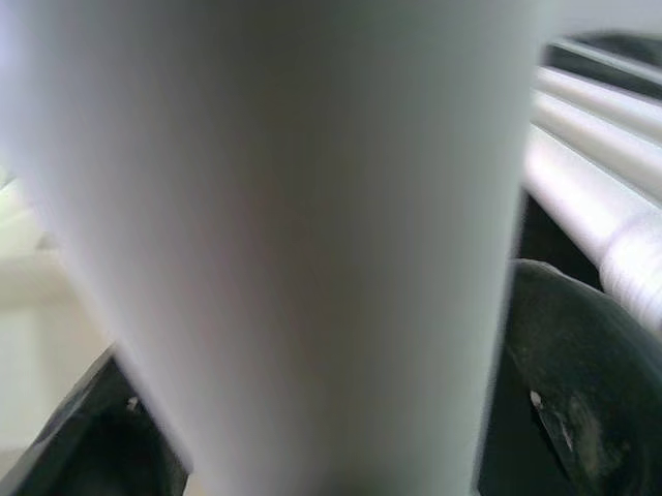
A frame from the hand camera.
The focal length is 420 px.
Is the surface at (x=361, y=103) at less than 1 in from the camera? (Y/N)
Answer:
N.
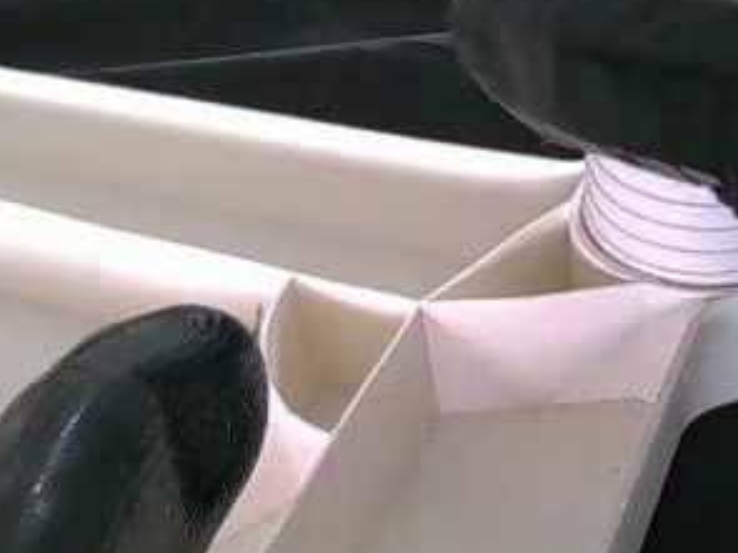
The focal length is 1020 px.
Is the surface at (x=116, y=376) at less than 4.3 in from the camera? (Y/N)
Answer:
Y.
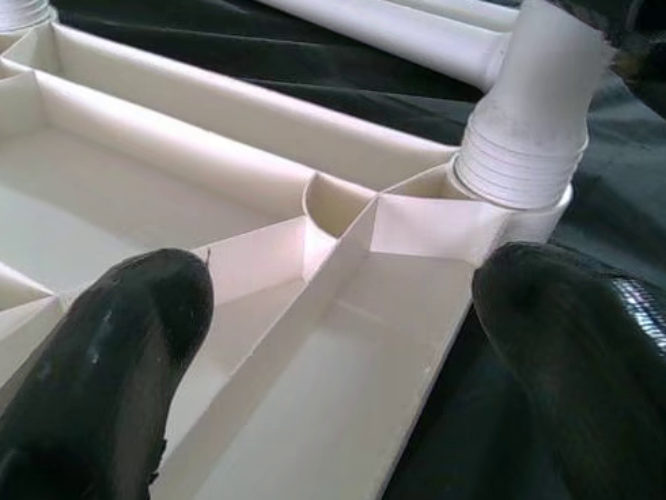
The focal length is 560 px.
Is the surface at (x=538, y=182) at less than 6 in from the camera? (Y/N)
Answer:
N.
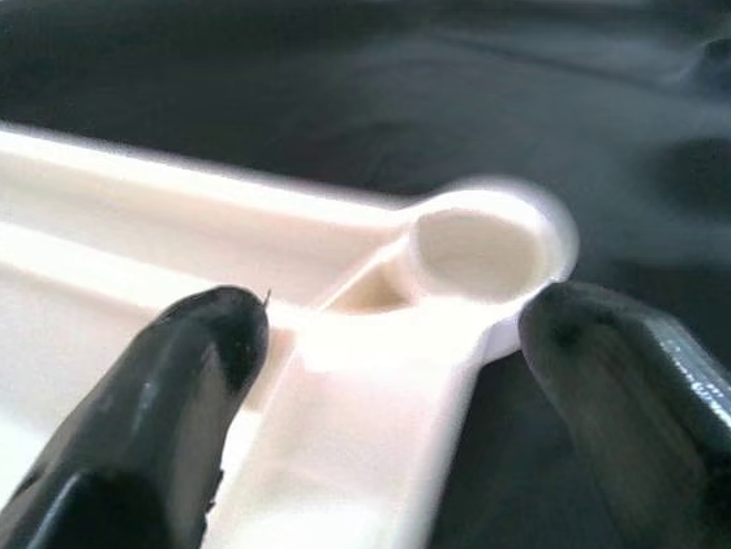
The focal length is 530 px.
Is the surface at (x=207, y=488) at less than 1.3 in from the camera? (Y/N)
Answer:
N.
